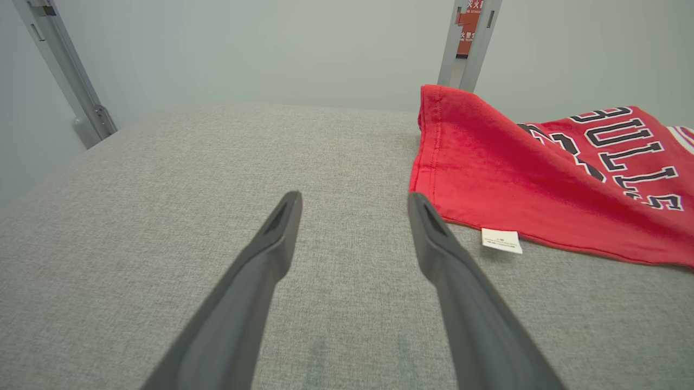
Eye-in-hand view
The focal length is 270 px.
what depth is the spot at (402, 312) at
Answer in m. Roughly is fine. 0.17 meters.
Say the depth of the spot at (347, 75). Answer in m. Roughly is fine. 0.68 meters.
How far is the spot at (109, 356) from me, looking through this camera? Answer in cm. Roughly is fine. 15 centimeters.
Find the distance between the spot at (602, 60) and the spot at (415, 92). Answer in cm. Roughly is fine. 46 centimeters.
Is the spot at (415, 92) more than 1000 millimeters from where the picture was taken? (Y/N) N.
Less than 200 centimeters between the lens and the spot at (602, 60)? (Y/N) Y.
